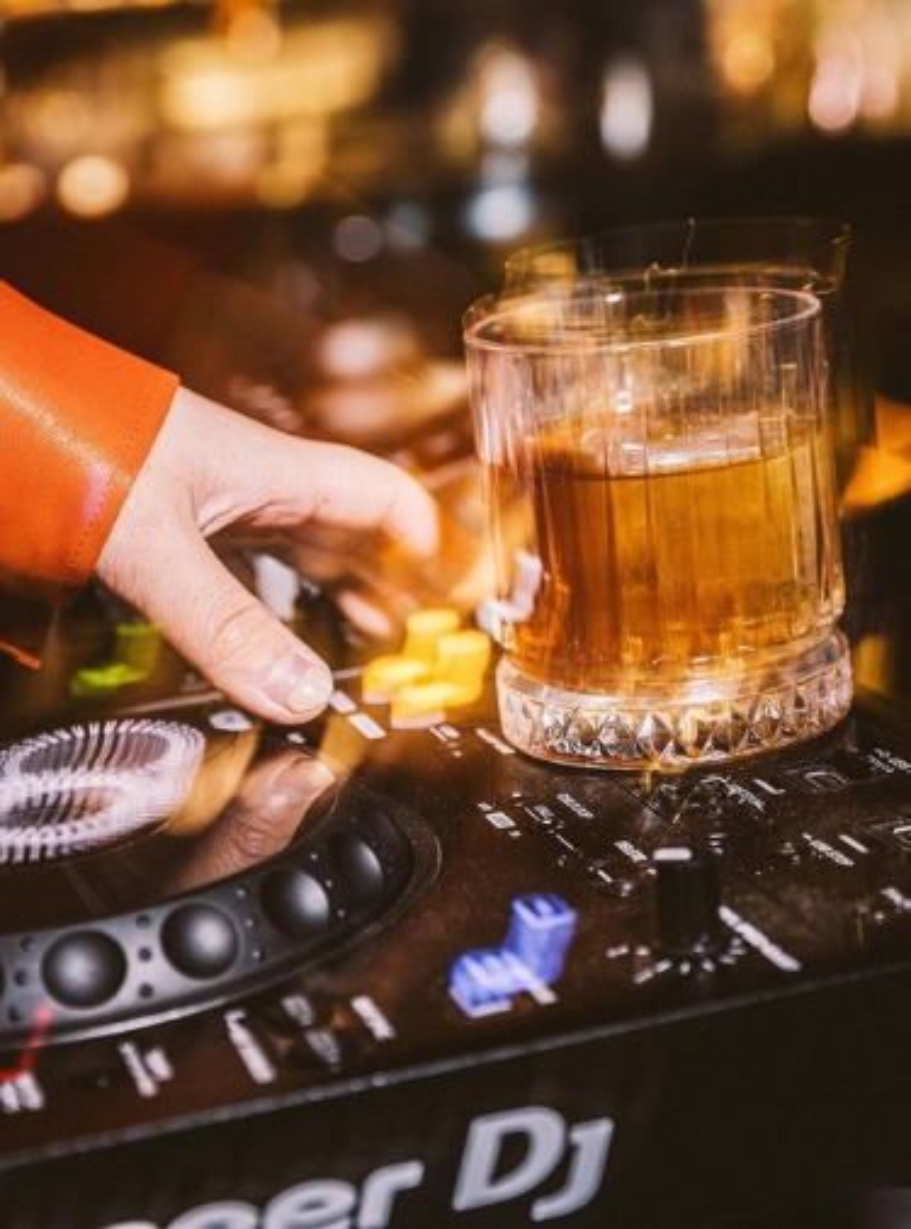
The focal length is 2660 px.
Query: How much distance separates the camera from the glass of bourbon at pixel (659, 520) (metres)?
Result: 0.560
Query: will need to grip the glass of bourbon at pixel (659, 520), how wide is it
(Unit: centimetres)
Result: 7.4
